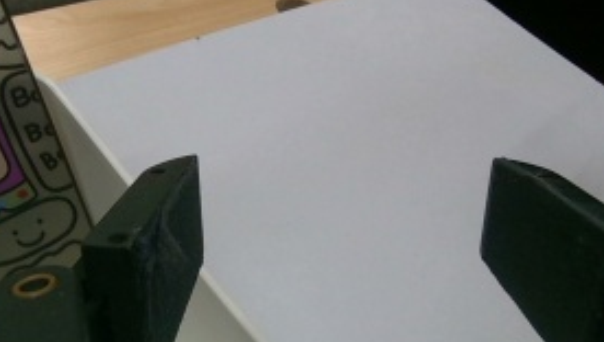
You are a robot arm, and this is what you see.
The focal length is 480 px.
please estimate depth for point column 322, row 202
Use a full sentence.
Point column 322, row 202 has a depth from the camera of 333 mm.

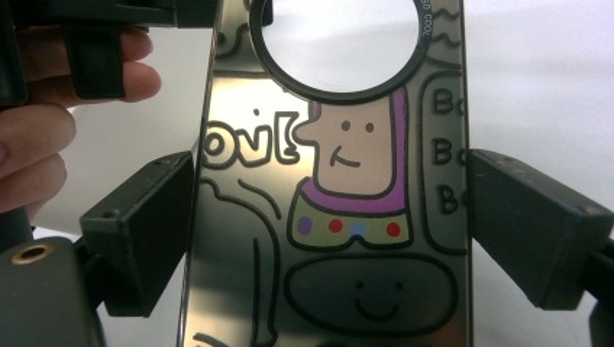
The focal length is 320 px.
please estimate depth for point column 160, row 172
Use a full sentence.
Point column 160, row 172 has a depth from the camera of 73 mm.

